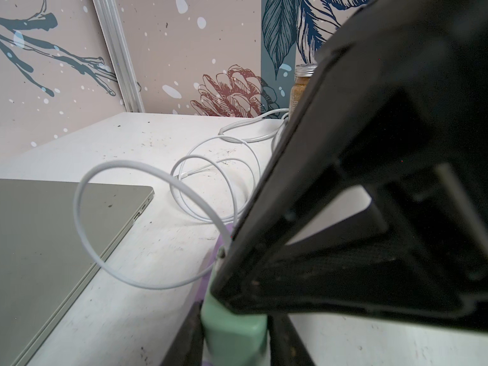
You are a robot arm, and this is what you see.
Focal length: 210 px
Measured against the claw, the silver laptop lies left.
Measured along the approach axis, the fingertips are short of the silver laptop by 6.7 cm.
